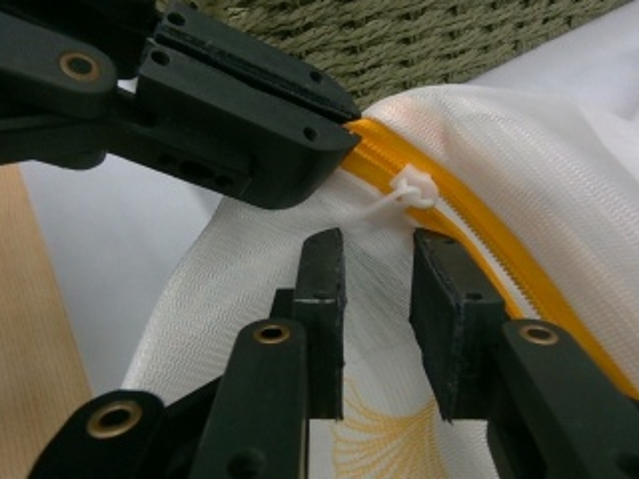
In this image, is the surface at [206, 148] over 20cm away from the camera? no
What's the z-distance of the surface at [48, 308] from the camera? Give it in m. 0.193
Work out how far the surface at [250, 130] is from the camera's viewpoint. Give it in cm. 7.1
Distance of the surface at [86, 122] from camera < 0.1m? yes
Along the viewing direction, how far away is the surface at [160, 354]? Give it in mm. 84
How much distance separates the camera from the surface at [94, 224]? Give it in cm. 19.0
